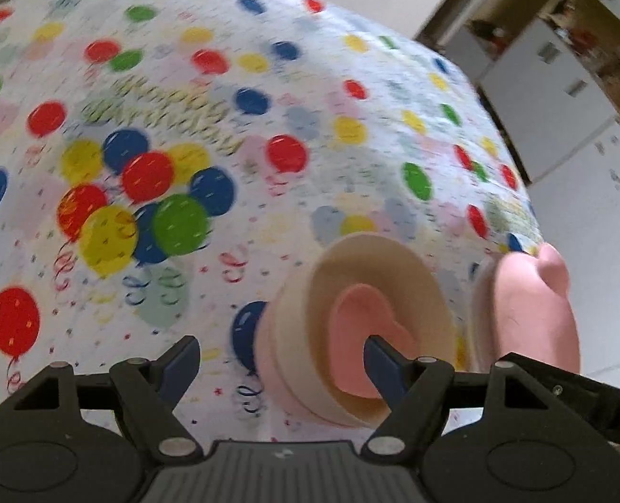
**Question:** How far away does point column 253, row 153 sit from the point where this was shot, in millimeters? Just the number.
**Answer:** 320

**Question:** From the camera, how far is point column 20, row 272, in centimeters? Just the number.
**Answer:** 18.8

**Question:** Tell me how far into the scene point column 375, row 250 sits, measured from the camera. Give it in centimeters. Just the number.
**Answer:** 20.3

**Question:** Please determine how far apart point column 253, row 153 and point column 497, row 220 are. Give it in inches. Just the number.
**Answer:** 14.0

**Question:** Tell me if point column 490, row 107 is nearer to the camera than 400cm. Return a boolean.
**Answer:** True

